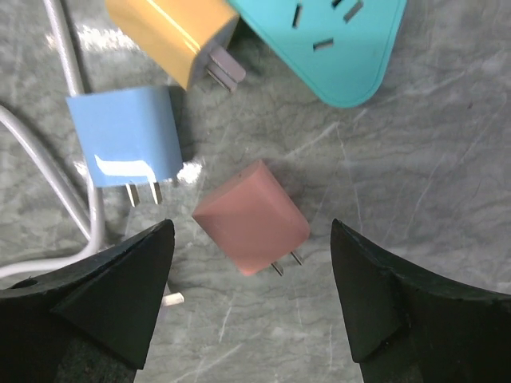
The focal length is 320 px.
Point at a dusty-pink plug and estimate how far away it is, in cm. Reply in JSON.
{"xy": [251, 227], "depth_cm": 14.7}
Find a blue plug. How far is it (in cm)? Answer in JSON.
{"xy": [123, 144], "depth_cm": 13.8}
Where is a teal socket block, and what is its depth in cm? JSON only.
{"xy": [335, 40], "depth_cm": 11.2}
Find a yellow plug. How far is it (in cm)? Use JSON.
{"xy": [172, 33], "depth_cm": 10.6}
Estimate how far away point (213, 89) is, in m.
0.154
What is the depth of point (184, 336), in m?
0.211
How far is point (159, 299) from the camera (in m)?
0.131
